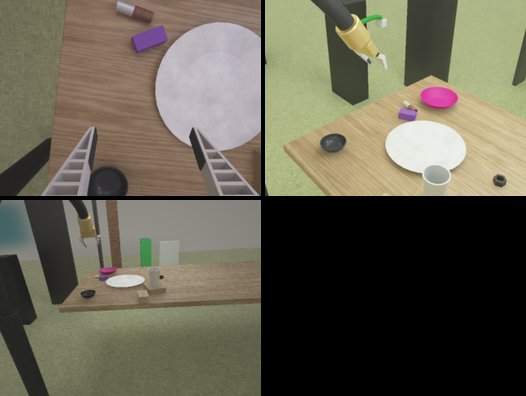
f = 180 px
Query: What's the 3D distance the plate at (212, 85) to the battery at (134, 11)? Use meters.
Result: 0.21
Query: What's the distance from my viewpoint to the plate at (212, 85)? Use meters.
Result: 0.36
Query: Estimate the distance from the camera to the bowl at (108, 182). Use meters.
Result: 0.37
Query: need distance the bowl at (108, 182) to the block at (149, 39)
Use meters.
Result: 0.30
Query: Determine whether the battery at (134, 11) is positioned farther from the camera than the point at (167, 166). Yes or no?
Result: no
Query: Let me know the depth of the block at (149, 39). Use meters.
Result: 0.32
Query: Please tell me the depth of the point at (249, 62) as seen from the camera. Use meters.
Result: 0.36
